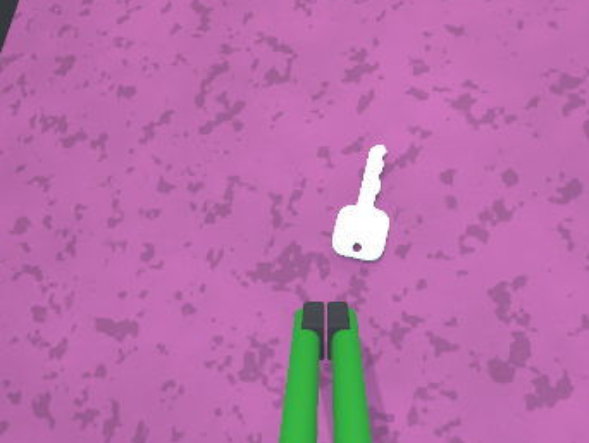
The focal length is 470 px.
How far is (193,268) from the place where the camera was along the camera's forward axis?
221 mm

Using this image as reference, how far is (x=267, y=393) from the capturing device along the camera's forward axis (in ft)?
0.648

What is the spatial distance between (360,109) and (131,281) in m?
0.136

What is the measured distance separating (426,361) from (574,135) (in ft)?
0.384

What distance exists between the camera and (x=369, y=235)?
0.202 meters

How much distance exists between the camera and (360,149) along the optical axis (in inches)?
8.56

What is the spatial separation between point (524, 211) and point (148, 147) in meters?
0.182

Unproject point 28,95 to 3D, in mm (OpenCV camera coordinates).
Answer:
(-146, -69, 272)

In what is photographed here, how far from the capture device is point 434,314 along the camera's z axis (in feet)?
0.623

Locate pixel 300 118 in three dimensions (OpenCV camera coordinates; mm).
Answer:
(3, -50, 229)

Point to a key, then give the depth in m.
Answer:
[364,216], 0.205 m

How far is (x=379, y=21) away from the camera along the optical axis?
233 mm

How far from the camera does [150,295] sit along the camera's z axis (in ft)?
0.729

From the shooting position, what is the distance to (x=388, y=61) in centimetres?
22.6
